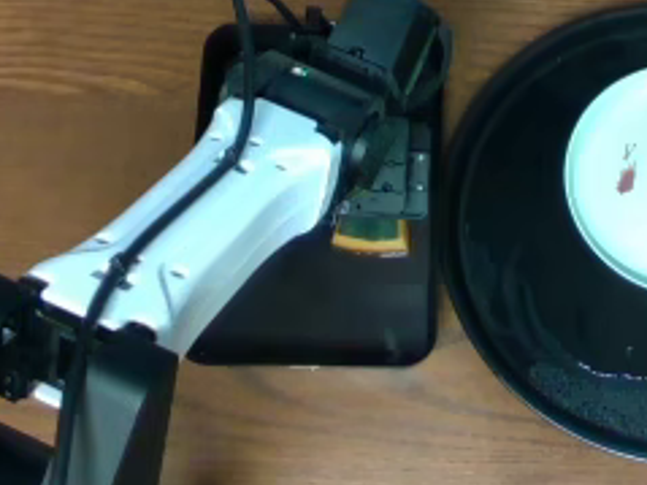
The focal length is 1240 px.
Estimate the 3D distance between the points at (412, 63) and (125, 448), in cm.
33.2
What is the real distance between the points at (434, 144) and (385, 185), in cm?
5.1
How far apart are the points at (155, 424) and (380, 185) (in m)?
0.362
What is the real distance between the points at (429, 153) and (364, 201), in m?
0.058
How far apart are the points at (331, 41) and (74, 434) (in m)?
0.305
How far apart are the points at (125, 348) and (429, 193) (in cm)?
39.6
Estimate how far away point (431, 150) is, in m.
0.836
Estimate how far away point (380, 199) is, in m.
0.812
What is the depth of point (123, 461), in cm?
44.9
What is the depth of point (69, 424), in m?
0.448
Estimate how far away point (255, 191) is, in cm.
56.0
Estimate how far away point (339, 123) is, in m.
0.617
